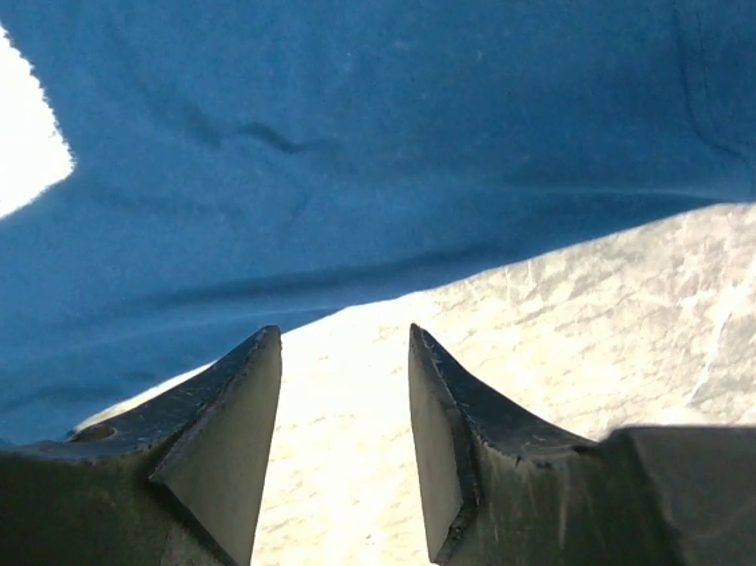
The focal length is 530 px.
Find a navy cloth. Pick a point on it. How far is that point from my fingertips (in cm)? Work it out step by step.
Where the fingertips would meet: at (342, 342), depth ≈ 14.9 cm
Navy cloth: at (307, 138), depth ≈ 21.3 cm
Ahead = object depth - fingertip depth = 21.3 - 14.9 = 6.4 cm
Right of the fingertips ≈ -1.7 cm
Down from the fingertips ≈ -7.5 cm
Total distance = √(ahead² + right² + down²) = √(6.4² + (-1.7)² + (-7.5)²) = 10.0 cm
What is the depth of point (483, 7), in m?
0.186
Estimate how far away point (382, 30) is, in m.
0.193
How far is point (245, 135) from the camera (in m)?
0.216
